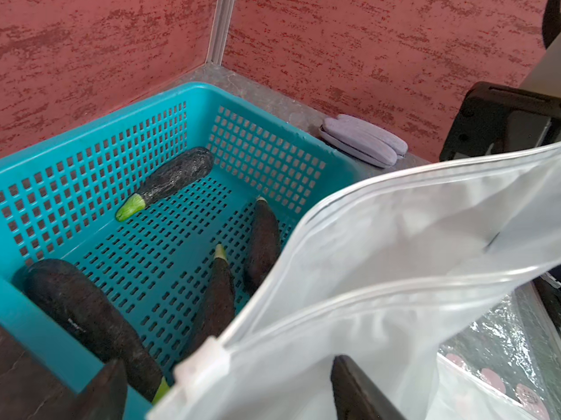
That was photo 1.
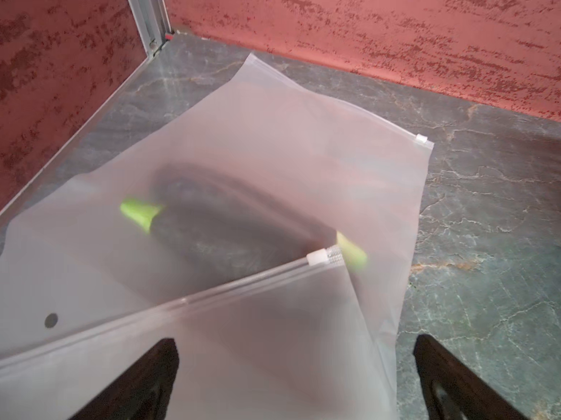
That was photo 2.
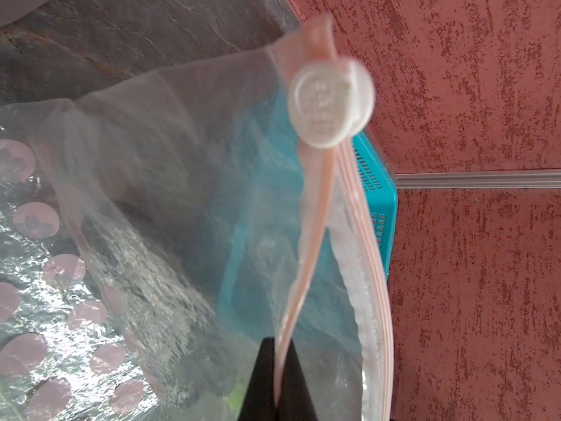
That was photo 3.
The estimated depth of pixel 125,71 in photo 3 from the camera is 23.3cm.
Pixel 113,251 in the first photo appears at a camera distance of 29.7cm.
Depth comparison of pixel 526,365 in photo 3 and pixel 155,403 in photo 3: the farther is pixel 526,365 in photo 3.
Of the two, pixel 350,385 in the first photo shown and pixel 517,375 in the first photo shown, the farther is pixel 517,375 in the first photo shown.
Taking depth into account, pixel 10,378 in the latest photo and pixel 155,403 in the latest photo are 10.3cm apart.
